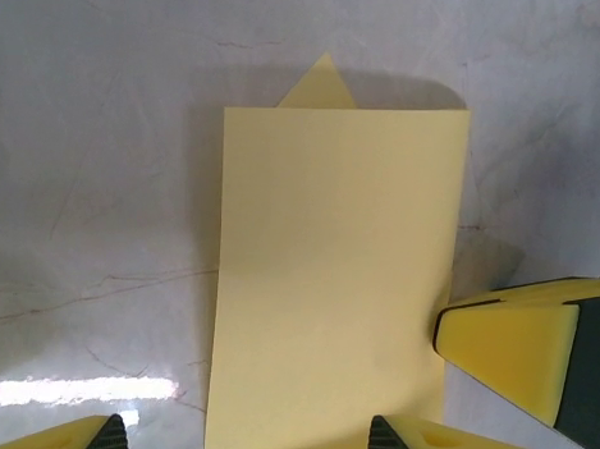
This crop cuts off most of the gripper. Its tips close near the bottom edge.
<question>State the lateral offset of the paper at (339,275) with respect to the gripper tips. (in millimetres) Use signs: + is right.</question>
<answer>+28</answer>
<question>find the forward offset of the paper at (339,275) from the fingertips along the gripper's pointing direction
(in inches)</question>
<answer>2.4</answer>
